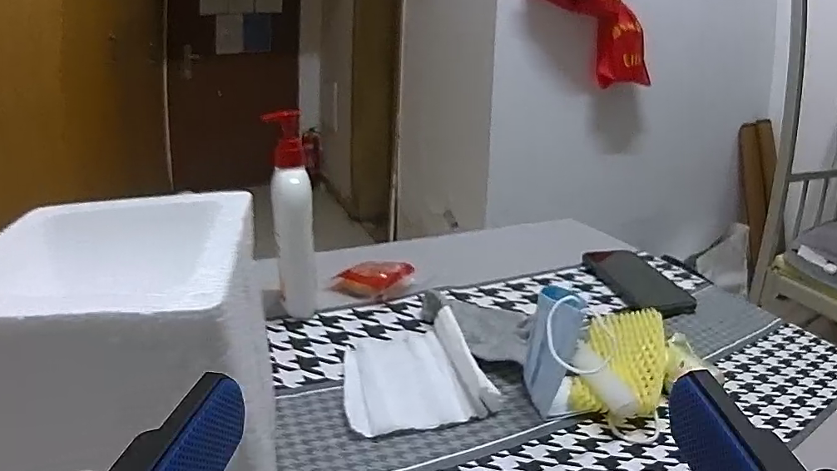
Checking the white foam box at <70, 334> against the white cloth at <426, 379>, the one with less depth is the white foam box.
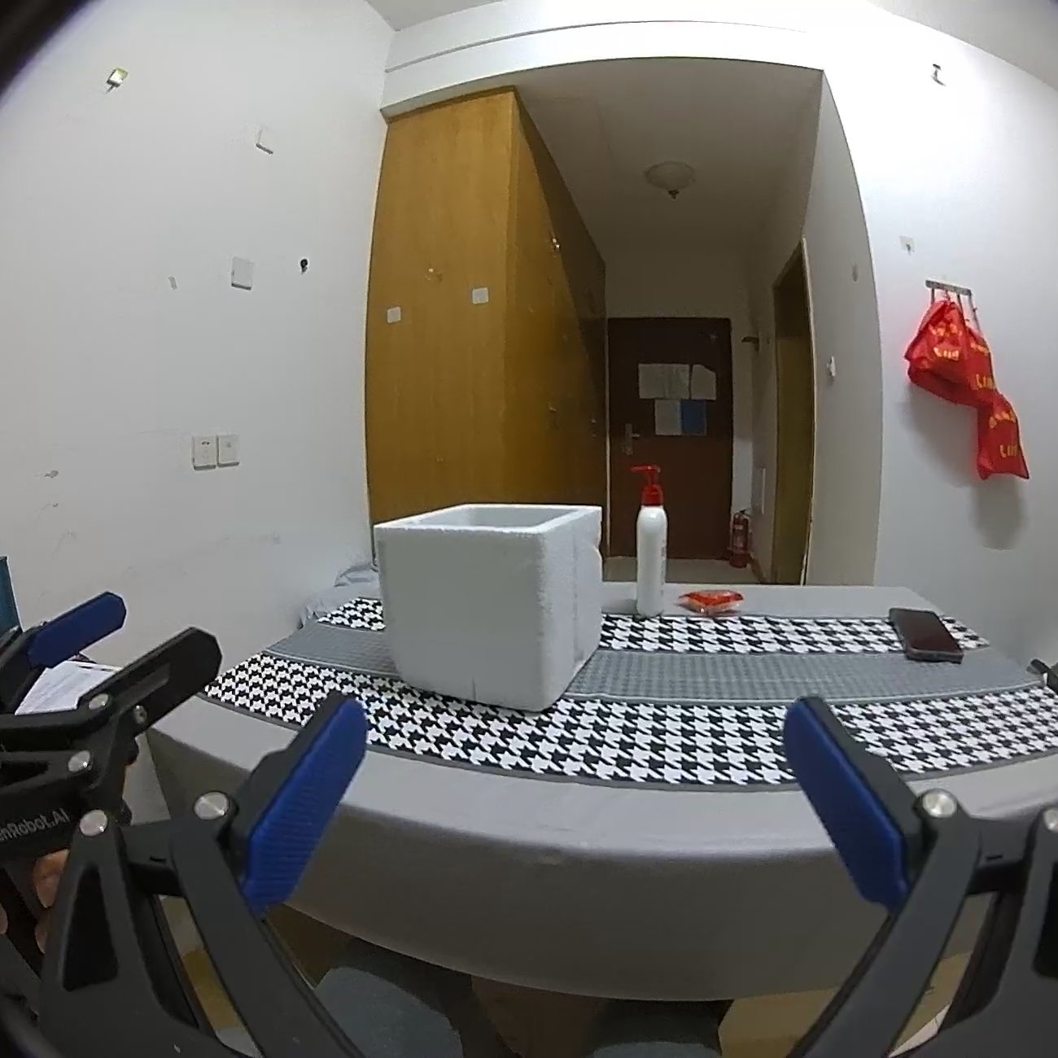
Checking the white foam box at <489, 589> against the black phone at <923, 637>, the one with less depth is the white foam box.
